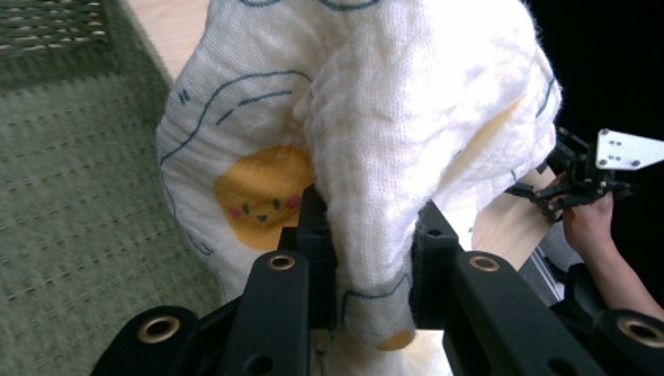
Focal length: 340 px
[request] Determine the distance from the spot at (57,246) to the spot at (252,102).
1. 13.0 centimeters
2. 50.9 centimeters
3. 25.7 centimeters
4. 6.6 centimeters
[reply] 3
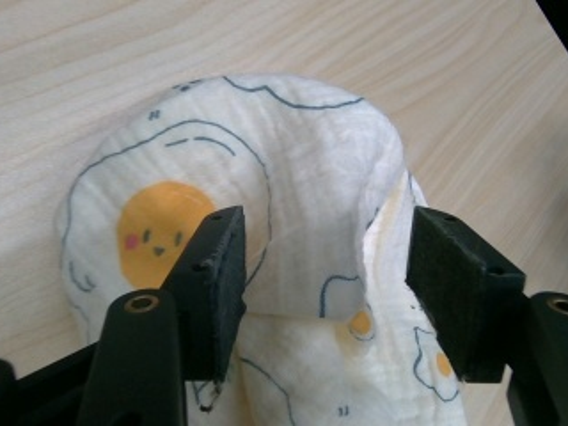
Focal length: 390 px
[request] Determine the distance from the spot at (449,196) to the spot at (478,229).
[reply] 2.7 centimeters
